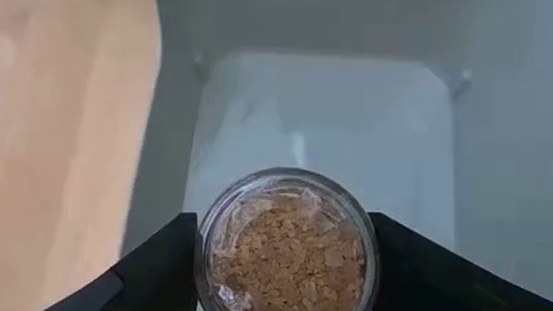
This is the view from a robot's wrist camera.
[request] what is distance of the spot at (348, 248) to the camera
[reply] approx. 8.3 centimeters
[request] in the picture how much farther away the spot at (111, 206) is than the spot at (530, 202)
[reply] approx. 5.4 centimeters
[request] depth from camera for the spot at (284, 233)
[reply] approx. 8.3 centimeters
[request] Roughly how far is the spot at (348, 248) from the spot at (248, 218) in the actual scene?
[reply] approx. 1.9 centimeters
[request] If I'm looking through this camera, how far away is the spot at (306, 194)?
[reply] approx. 8.5 centimeters
